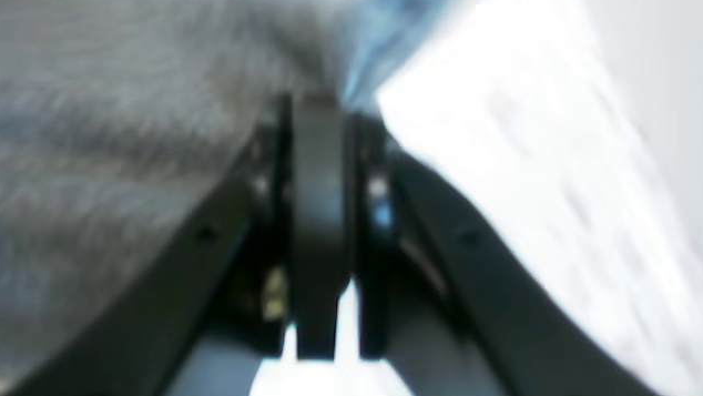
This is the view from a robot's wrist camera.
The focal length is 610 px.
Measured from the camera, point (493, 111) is 275 millimeters away.
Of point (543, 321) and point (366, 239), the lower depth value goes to point (543, 321).
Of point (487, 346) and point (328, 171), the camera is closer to point (487, 346).
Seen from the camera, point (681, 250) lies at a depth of 286 millimeters.
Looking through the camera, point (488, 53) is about 278 millimeters away.
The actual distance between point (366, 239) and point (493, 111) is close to 197 millimeters.
